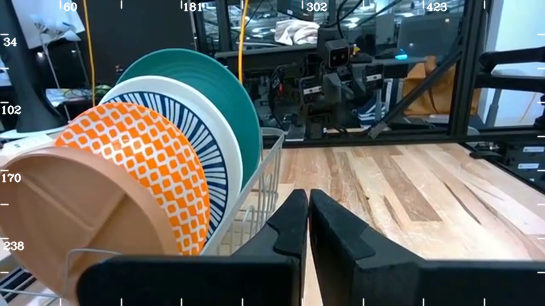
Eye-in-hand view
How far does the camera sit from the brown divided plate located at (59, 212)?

25.2 centimeters

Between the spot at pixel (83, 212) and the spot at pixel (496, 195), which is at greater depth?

The spot at pixel (496, 195)

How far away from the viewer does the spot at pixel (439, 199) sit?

45.7 centimeters

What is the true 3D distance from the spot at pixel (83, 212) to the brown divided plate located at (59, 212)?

2.7 centimeters

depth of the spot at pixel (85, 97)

235.1 centimeters

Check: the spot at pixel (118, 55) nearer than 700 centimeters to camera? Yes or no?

Yes

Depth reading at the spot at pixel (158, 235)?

22.8 centimeters

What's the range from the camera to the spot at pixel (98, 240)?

25.7 centimeters

